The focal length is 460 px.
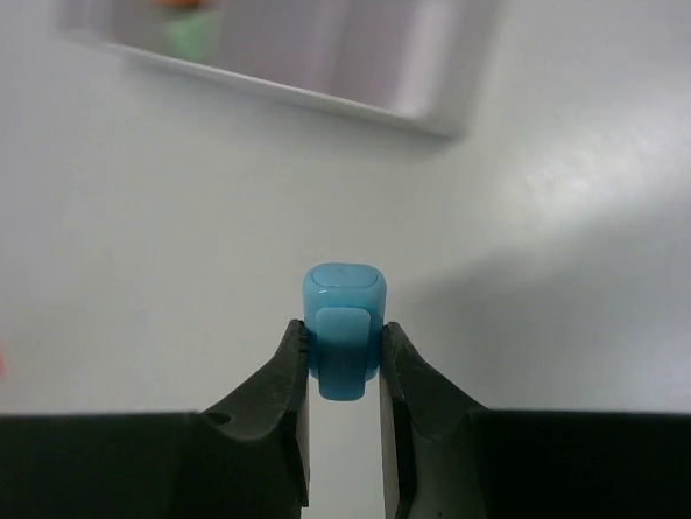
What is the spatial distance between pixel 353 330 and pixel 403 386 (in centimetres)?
3.5

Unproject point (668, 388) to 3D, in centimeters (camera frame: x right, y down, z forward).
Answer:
(17.1, 6.9, 23.7)

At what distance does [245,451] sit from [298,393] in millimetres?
56

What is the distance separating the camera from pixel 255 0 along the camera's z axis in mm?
321

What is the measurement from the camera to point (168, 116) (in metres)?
0.398

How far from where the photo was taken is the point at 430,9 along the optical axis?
0.914ft

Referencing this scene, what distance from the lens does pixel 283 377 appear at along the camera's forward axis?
9.6 cm

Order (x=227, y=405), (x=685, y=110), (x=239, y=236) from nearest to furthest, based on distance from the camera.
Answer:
(x=227, y=405), (x=685, y=110), (x=239, y=236)

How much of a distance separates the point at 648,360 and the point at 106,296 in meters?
0.452

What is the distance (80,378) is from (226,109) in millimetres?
328

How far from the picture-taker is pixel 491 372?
28.1 cm

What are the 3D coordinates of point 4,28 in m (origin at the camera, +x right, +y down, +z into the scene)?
(-0.378, -0.255, 0.510)

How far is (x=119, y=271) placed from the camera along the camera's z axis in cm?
44.2

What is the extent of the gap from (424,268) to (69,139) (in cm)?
39.4

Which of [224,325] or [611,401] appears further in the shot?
[224,325]

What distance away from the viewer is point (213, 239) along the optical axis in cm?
38.2

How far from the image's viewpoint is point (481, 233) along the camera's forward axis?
0.914 feet

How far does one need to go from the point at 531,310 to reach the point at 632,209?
77mm

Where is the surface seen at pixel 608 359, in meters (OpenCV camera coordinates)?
(0.146, 0.056, 0.249)

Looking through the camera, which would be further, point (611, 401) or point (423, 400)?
point (611, 401)

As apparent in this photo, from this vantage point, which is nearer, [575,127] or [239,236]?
[575,127]

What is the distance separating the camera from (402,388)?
8.8 centimetres

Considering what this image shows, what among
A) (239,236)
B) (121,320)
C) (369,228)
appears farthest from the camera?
(121,320)
